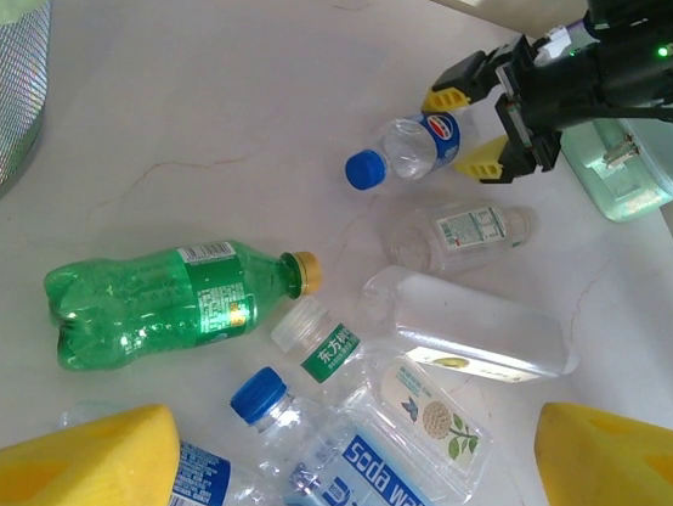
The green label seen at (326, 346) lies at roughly 31.1 centimetres from the camera.
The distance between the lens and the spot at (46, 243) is 29.6 centimetres.
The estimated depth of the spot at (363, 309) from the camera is 36.9 centimetres.
